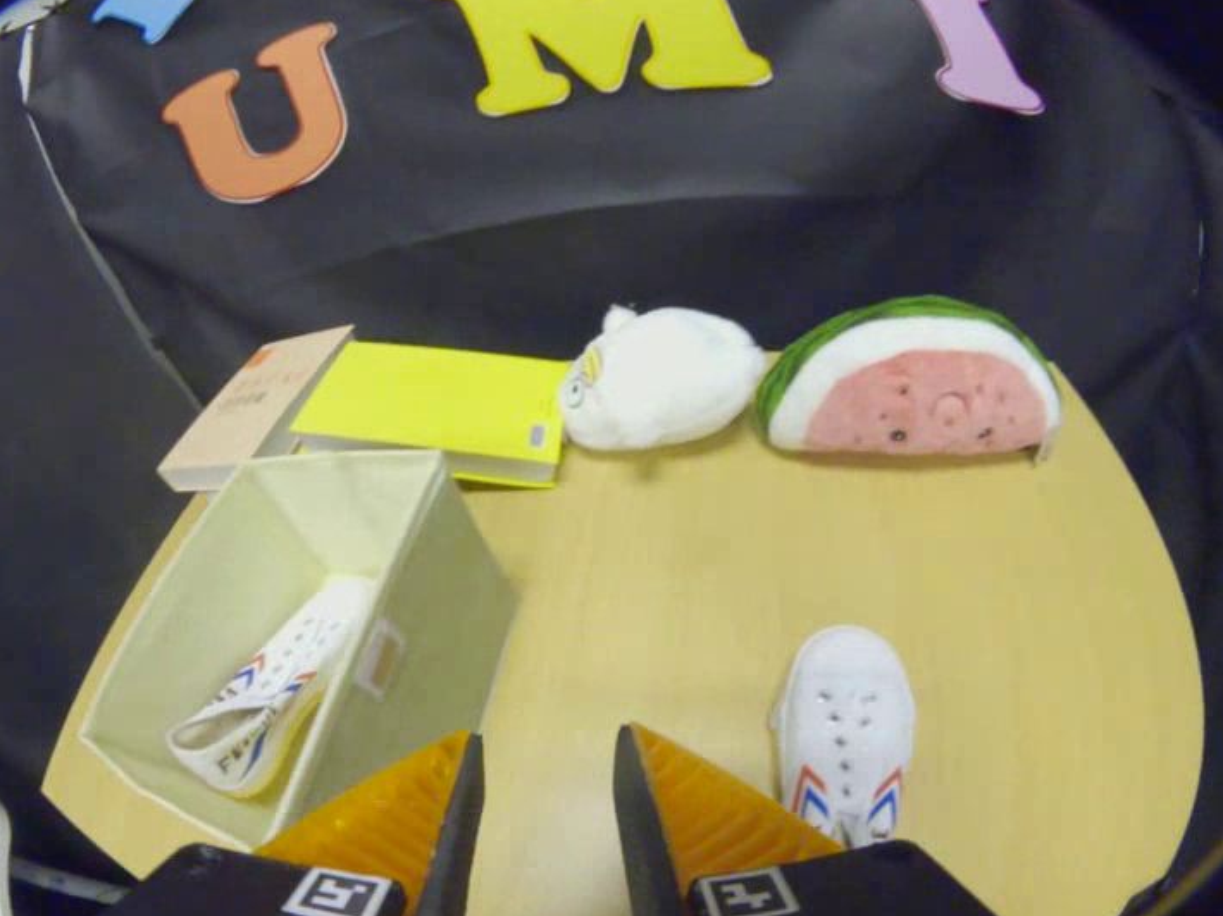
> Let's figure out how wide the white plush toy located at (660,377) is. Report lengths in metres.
0.181
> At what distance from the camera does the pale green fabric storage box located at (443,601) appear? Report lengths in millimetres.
330
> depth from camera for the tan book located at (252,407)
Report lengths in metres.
0.547
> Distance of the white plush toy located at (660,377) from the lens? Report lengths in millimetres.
464
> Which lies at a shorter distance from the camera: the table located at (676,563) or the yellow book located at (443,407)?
table
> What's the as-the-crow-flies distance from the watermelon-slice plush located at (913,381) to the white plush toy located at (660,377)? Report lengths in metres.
0.223
